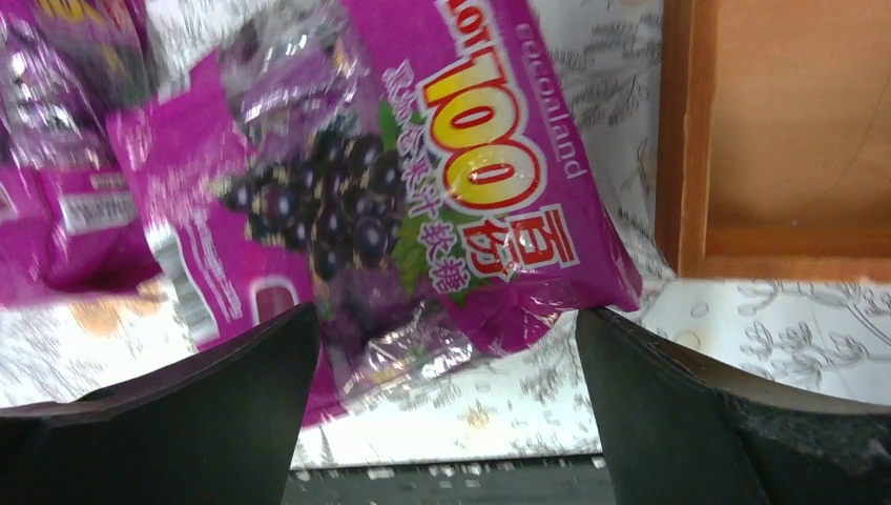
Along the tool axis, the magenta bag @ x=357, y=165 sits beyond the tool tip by 3cm.
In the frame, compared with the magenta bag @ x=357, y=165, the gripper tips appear lower.
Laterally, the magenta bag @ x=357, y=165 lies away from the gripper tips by 3cm to the left.
